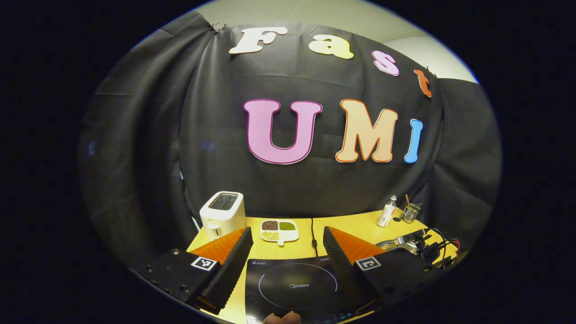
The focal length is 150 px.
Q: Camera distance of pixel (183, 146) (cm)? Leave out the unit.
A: 52.4
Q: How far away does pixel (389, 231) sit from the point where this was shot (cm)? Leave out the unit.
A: 47.1
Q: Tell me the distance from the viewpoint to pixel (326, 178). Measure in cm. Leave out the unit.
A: 60.1
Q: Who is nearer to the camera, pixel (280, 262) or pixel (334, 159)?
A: pixel (280, 262)
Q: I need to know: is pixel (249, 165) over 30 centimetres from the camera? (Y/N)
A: Y
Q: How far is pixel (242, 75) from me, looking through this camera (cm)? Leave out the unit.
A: 47.6
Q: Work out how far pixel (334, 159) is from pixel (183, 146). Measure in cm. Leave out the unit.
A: 67.3
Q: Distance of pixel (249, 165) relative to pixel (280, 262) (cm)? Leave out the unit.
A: 43.1
